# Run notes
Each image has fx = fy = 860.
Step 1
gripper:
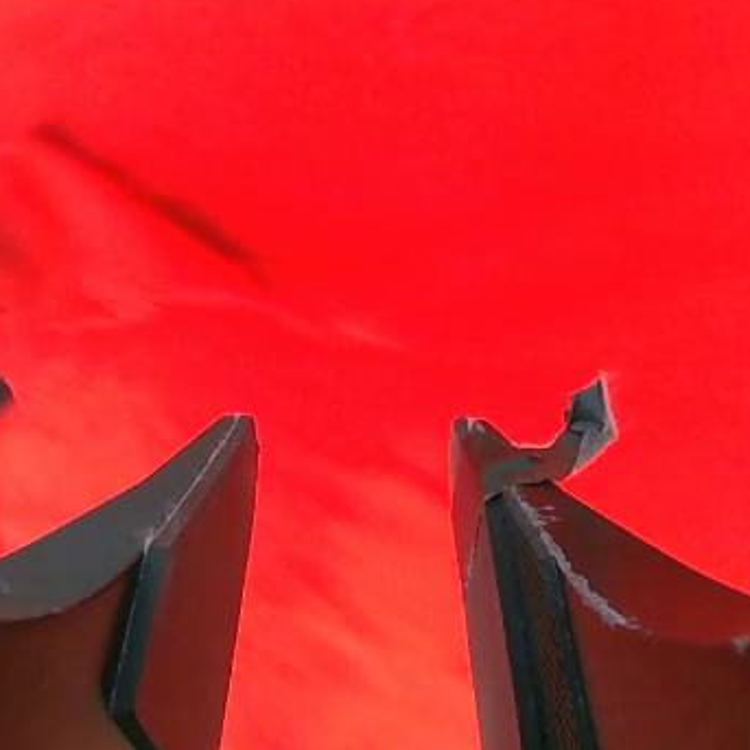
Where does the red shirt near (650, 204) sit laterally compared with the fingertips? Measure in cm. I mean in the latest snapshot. right: 7.3
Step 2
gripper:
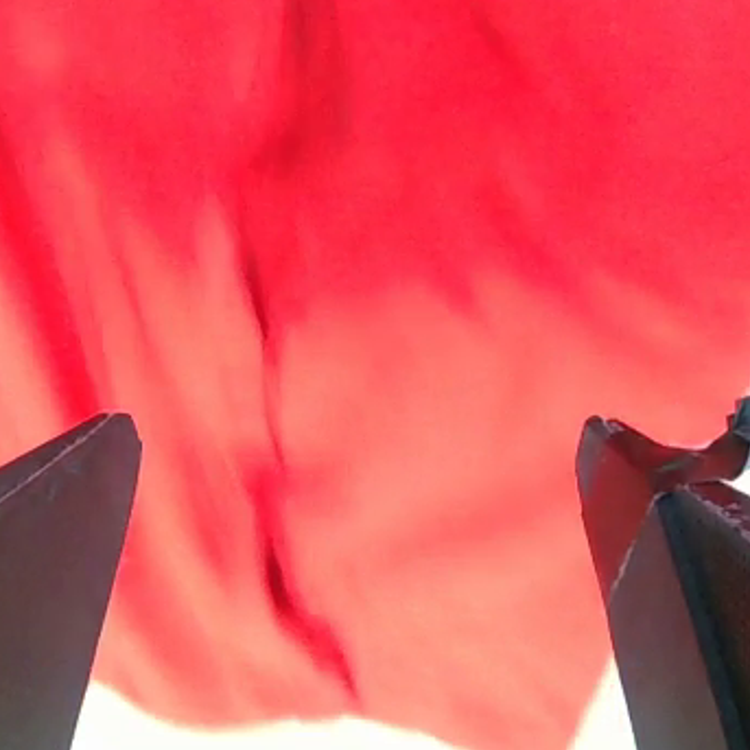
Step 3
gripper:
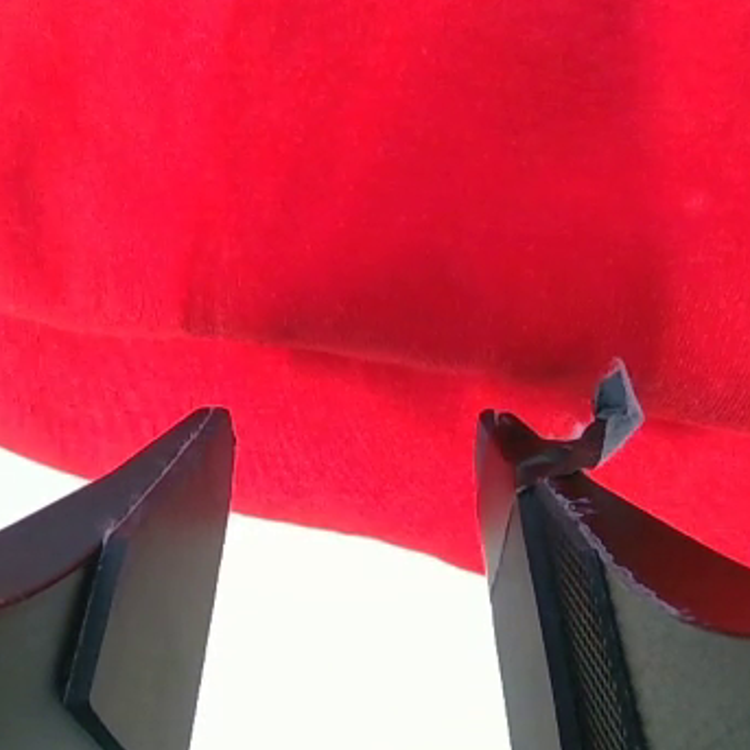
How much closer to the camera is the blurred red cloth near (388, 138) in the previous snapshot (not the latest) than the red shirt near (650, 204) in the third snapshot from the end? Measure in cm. 5.1
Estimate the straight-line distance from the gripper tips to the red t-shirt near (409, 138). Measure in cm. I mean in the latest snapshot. 5.2
